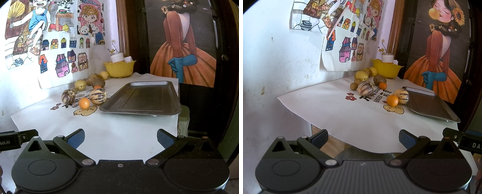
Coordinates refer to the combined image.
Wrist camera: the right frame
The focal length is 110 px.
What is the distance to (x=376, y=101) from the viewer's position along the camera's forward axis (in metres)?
0.324

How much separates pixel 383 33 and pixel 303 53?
0.702 meters

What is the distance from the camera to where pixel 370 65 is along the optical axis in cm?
75.0

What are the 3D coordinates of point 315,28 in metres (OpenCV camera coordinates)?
(-0.142, -0.220, 0.249)

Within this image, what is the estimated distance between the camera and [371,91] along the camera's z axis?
12.78 inches

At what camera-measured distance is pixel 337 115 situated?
0.729 feet

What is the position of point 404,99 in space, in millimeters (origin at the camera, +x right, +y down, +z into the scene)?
(125, -11, 318)

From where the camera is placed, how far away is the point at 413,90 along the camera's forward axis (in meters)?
0.529

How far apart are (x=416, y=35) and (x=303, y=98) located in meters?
1.046

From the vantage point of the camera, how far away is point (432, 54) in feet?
2.616

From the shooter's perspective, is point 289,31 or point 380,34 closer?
point 289,31

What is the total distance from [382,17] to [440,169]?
0.921 m

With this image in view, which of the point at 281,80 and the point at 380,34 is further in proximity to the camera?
the point at 380,34

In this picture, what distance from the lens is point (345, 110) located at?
24.7cm

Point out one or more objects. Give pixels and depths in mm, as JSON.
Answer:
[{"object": "yellow bowl", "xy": [385, 68], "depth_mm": 643}, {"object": "brown kiwi", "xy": [379, 79], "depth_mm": 465}, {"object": "white cloth-covered table", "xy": [335, 113], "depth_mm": 227}, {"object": "white jar", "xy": [387, 57], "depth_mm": 652}, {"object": "dark metal tray", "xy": [431, 104], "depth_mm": 400}]

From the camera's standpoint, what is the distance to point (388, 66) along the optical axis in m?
0.630

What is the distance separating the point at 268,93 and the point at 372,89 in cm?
28.8

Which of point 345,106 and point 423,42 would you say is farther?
point 423,42
